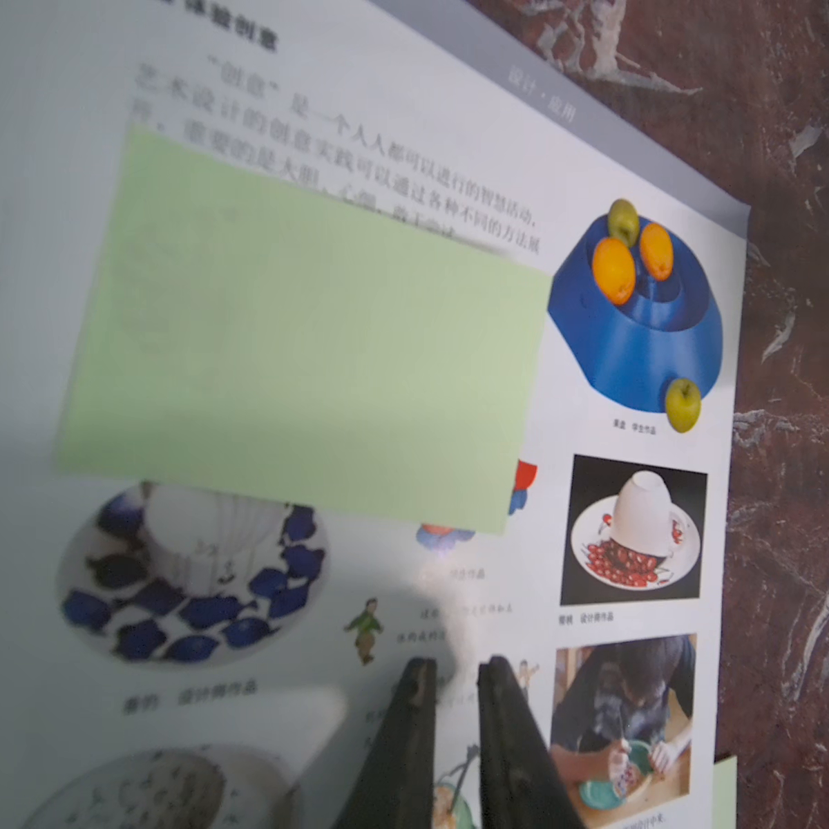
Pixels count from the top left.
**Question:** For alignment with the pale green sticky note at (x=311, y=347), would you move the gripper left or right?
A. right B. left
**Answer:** B.

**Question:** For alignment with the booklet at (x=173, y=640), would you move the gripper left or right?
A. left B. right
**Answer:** A.

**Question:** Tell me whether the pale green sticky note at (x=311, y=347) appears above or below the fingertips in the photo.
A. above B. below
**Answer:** A.

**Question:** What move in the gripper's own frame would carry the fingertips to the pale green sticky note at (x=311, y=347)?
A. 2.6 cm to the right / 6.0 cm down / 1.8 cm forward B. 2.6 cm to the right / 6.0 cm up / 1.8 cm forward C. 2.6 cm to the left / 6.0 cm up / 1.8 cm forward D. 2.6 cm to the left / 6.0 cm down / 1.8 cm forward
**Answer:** C.

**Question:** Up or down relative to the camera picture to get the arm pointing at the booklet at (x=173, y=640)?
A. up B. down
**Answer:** A.

